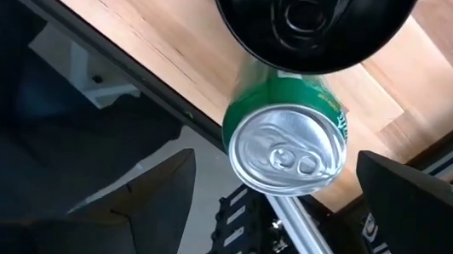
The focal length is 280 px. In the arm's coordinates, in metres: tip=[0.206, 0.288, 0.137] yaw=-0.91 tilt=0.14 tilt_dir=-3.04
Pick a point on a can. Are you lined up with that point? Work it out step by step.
Can: at (284, 128)
Going straight down, the gripper lands at: (283, 129)
Offset right in the picture ≈ 0.001 m
Offset up in the picture ≈ -0.001 m
Picture right, in the arm's axes = (cos(yaw), sin(yaw)) = (cos(-0.91), sin(-0.91)) = (0.614, -0.790)
Picture up, in the arm's axes = (-sin(yaw), cos(yaw)) = (0.790, 0.614)
Move = offset right × picture right + offset up × picture up = 0.001 × (0.614, -0.790) + (-0.001) × (0.790, 0.614) = (0.000, -0.001) m
Goal = tip + move = (0.206, 0.288) + (0.000, -0.001) = (0.206, 0.287) m
Length of the move = √(0.000² + (-0.001)²) = 0.001 m
Lined up (within 0.02 m)? 0.001 < 0.02, so yes
